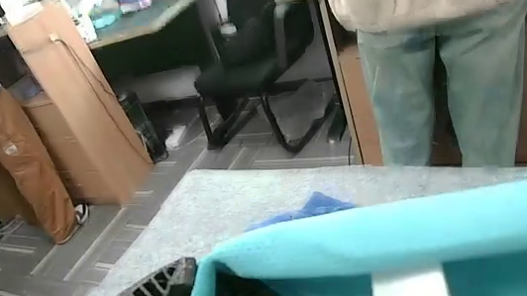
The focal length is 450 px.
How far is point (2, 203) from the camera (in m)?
2.420
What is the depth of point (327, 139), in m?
2.065
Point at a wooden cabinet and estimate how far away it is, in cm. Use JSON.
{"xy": [79, 102], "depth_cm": 208.5}
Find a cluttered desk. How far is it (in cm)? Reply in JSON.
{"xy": [155, 9], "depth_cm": 221.5}
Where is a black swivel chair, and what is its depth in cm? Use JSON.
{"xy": [253, 78], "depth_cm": 194.3}
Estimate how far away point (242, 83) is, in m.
1.971
